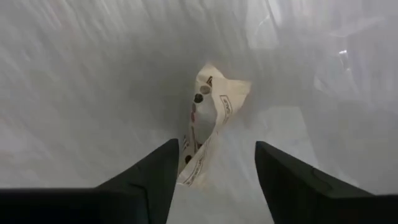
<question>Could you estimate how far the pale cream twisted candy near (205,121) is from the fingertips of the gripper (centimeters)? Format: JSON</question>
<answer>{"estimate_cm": 2.0}</answer>
